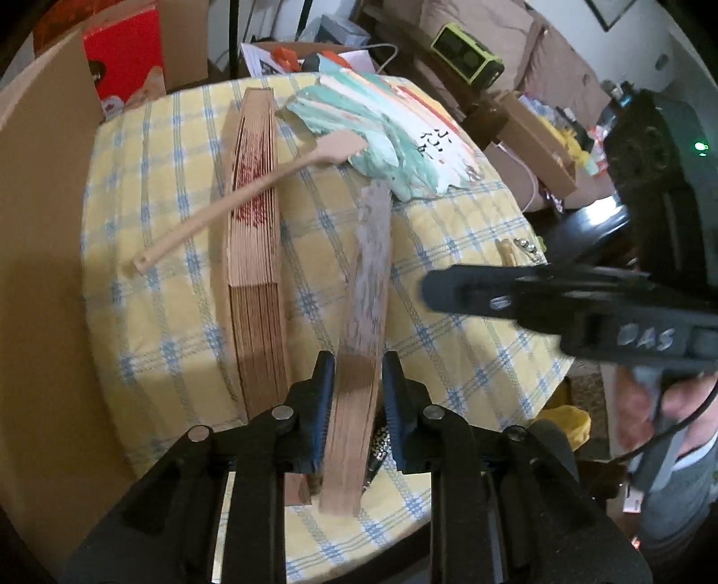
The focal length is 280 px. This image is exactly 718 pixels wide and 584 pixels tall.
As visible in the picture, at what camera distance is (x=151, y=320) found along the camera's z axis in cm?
11.9

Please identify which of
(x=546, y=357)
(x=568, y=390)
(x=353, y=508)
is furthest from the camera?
(x=568, y=390)

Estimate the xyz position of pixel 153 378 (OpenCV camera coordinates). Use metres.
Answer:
(-0.106, 0.046, 0.110)

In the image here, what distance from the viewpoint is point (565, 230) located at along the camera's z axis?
129.0 centimetres

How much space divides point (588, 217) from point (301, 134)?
2301mm

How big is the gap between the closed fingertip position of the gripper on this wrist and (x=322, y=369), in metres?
0.030

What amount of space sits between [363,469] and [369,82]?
1.131 feet

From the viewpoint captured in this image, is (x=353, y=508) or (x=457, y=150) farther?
(x=457, y=150)

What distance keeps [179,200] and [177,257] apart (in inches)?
1.65

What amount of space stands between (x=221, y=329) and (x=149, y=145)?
160 millimetres

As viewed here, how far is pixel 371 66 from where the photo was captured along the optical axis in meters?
0.533

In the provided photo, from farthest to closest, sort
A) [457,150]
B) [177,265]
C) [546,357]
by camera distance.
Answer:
1. [457,150]
2. [546,357]
3. [177,265]

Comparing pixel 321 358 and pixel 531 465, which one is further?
pixel 321 358

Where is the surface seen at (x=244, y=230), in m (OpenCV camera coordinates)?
(-0.062, -0.032, 0.142)

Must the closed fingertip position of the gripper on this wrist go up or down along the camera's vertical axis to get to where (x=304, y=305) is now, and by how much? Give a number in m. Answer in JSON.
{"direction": "up", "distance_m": 0.026}

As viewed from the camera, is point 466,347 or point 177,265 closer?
point 177,265

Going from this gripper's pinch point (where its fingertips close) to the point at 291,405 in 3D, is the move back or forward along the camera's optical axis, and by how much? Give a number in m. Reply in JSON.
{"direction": "back", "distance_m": 0.046}

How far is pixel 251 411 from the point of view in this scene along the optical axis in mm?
117

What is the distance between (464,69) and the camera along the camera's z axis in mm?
373

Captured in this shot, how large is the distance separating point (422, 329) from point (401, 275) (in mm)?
37

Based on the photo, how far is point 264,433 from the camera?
0.067m

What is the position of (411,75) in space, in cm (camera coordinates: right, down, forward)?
(13.1, -50.5, 50.1)

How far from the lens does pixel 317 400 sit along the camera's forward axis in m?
0.087

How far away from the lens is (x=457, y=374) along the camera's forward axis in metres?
0.165

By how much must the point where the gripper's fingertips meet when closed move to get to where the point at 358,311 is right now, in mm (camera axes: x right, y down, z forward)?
(1, -23, 16)

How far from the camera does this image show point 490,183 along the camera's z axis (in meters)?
0.248

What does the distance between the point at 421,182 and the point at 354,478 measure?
0.690 ft
